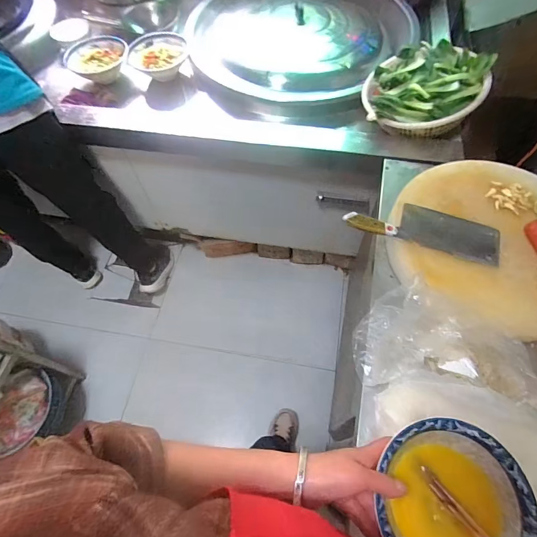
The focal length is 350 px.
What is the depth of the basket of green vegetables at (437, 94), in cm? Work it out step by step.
Endpoints: (362, 88), (491, 88)
Real span ≈ 34.7 cm
Span in pixels = 491 - 362 = 129 px
Depth = focal length × real span / span in pixels = 350 × 34.7 / 129 = 94.1 cm
